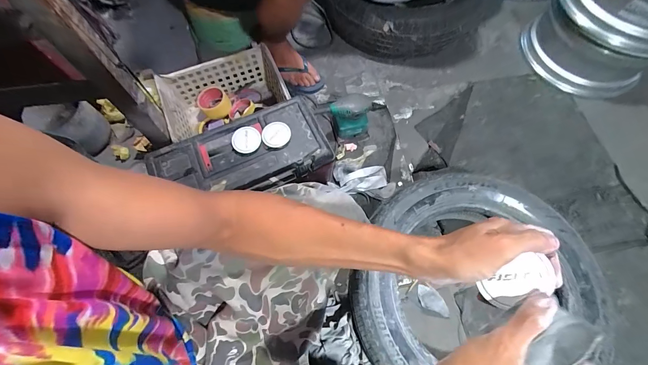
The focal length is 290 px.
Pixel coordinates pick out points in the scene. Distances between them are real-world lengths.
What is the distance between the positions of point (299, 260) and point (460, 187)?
1.685 ft

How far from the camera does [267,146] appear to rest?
690mm

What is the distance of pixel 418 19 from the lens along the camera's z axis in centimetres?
91.1

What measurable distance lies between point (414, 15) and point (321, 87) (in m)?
0.357

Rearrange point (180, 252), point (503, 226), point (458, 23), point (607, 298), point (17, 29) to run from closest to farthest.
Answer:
point (503, 226), point (180, 252), point (17, 29), point (607, 298), point (458, 23)

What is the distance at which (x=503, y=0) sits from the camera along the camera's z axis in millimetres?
1238

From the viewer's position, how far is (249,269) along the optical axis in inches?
15.29

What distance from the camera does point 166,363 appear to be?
0.307 metres

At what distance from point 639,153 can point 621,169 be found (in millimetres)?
88

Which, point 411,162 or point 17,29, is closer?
point 17,29

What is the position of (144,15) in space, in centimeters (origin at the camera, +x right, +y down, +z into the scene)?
(-72.3, -67.2, 118.7)

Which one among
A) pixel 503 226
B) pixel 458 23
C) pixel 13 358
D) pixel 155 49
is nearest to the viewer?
pixel 13 358

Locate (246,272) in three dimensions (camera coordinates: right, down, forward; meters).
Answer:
(-0.101, 0.118, 0.385)

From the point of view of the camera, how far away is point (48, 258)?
19.5 cm

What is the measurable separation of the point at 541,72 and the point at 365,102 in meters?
0.716

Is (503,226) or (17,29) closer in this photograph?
(503,226)

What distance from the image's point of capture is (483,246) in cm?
26.6

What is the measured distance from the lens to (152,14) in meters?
1.180

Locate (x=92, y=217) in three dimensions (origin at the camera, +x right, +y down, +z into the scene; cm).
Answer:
(-17.9, 2.7, 22.7)

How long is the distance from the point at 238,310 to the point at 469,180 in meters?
0.586

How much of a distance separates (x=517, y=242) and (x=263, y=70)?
2.836ft

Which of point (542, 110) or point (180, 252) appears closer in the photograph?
point (180, 252)

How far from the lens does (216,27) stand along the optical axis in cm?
98.7
